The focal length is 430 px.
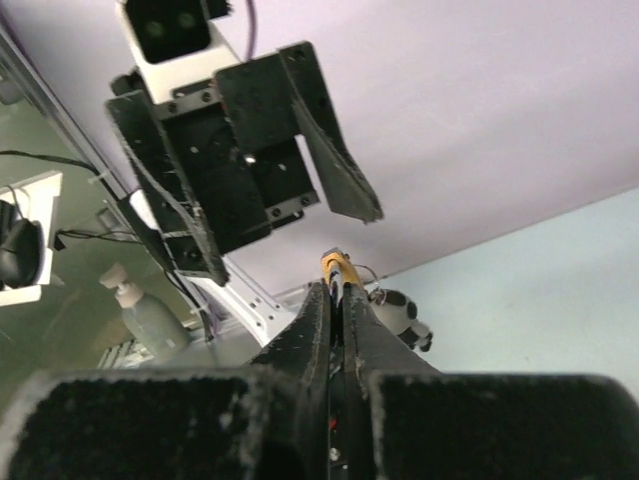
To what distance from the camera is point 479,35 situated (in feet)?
2.187

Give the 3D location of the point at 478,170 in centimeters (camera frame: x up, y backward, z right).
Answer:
(13.0, -78.9, 29.8)

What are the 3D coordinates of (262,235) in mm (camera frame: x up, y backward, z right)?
(3, -262, -34)

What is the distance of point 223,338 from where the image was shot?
87.4 centimetres

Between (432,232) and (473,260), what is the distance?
12.2cm

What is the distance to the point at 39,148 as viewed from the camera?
0.719m

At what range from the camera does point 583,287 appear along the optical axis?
617mm

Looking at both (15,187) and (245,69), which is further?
(15,187)

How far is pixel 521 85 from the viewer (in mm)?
709

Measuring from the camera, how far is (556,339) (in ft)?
1.863

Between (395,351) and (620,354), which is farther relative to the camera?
(620,354)

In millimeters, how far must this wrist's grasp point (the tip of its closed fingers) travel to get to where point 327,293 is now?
21

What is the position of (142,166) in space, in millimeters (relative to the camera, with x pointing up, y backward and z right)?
(36, -217, -88)

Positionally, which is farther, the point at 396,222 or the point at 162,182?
the point at 396,222

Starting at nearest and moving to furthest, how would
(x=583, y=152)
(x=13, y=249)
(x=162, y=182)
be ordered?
(x=162, y=182), (x=13, y=249), (x=583, y=152)

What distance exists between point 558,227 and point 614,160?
0.636 feet

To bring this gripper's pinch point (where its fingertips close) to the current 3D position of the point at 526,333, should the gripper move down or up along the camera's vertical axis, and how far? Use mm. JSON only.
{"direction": "down", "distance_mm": 115}

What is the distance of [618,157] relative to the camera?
0.783 m

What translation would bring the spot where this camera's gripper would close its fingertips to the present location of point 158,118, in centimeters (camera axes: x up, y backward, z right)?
(8.0, -7.7, -9.0)

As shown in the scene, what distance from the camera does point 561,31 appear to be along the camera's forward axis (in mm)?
666

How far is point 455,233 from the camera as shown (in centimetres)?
86.1

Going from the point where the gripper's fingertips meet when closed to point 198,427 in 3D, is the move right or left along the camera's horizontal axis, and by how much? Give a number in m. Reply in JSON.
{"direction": "left", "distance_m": 0.016}

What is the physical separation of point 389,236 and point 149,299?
1.588 ft

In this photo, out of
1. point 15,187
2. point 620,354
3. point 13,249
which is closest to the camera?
point 620,354

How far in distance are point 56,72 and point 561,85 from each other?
2.671 ft

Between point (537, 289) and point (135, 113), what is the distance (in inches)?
24.47

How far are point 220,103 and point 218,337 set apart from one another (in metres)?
0.702
